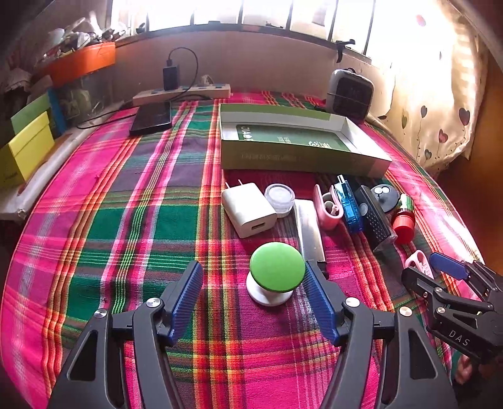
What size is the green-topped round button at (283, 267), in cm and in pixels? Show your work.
Real span ≈ 3.3 cm
Edges: (249, 267), (305, 267)
Span in the image = 305 − 249 = 56 px
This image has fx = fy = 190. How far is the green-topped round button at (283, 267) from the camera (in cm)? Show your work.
Depth = focal length × real span ÷ span in the image = 190 × 3.3 ÷ 56 = 11.2 cm
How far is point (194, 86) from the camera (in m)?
0.42
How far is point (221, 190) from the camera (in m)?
0.19
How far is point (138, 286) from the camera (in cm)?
11.5
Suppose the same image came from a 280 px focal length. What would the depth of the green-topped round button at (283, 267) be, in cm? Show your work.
Depth = focal length × real span ÷ span in the image = 280 × 3.3 ÷ 56 = 16.5 cm
